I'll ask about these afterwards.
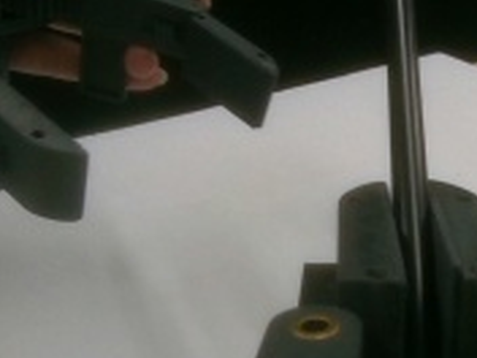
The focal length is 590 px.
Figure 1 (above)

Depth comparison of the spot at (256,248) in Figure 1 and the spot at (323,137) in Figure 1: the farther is the spot at (323,137) in Figure 1.
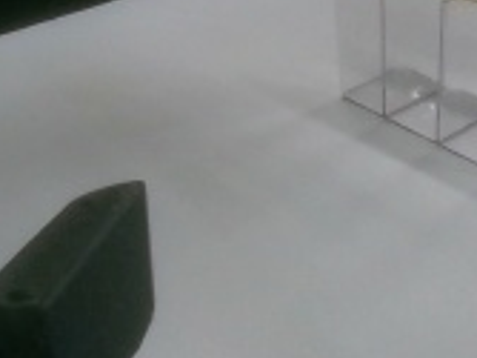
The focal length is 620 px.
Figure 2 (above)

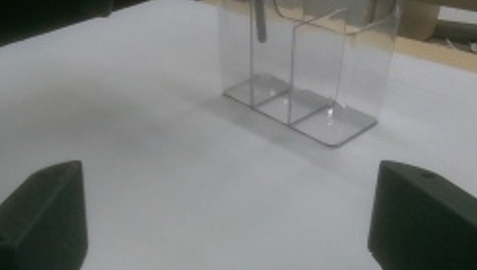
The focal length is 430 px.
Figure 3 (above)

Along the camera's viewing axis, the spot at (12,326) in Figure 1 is 32.3 cm out.
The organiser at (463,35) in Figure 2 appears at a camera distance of 28.1 cm.
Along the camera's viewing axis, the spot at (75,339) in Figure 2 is 7.2 cm out.
